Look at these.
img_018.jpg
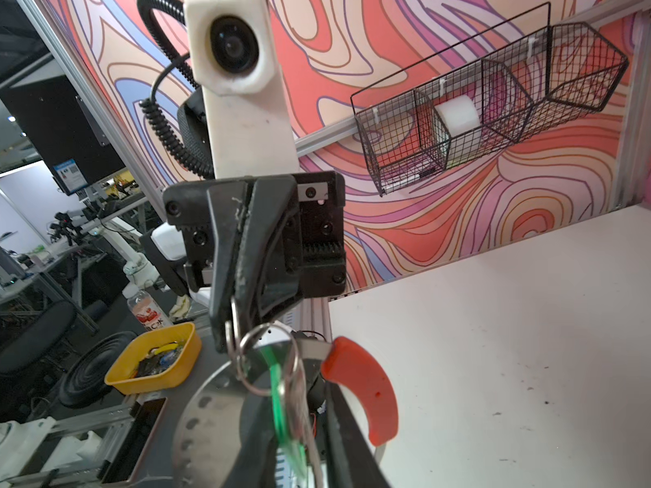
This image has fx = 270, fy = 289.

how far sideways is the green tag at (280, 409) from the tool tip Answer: 4 millimetres to the left
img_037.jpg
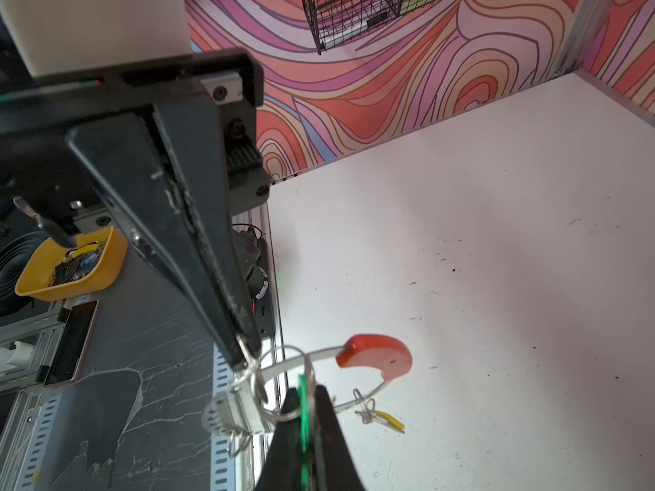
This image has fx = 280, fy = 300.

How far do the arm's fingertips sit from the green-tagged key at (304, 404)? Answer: 15 millimetres
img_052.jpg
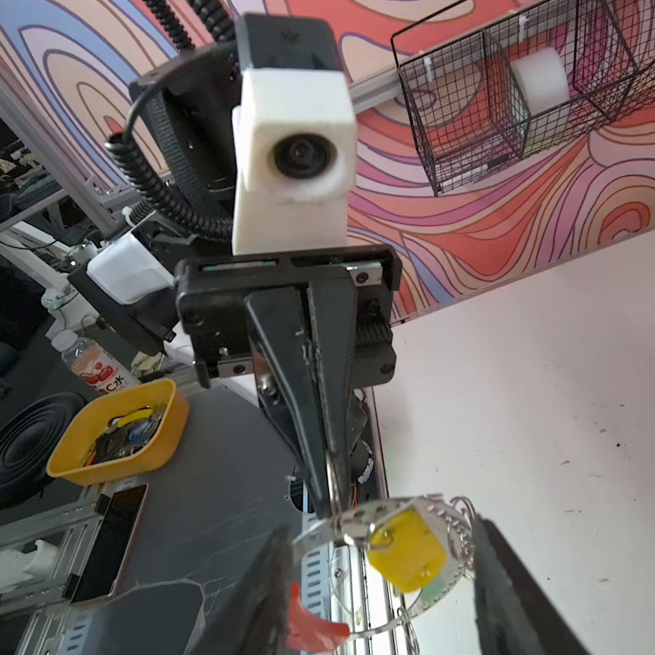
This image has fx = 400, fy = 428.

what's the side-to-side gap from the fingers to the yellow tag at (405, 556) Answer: 11 millimetres to the right
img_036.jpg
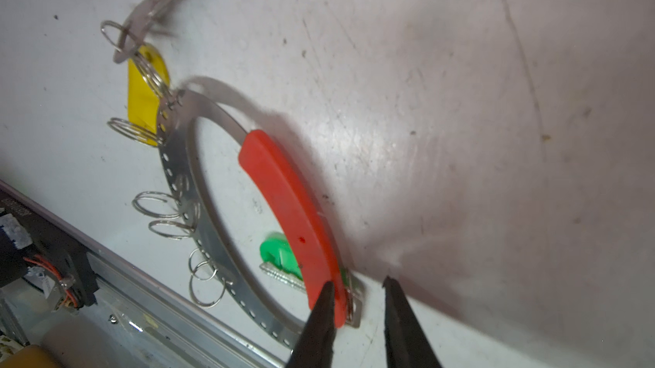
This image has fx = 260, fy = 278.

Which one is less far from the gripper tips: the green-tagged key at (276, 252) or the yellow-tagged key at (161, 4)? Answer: The green-tagged key
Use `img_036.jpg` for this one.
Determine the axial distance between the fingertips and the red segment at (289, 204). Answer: 15 millimetres
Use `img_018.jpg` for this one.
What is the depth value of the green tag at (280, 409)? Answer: 76 millimetres
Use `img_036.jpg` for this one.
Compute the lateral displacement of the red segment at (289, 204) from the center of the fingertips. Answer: 23 millimetres to the left
